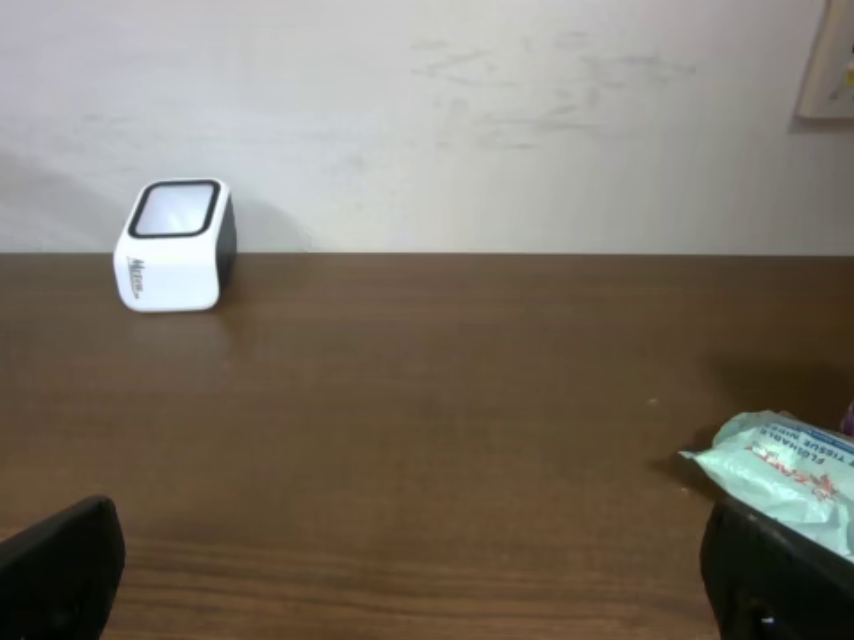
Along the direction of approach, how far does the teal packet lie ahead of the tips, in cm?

About 15.7 cm

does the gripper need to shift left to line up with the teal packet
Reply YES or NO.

NO

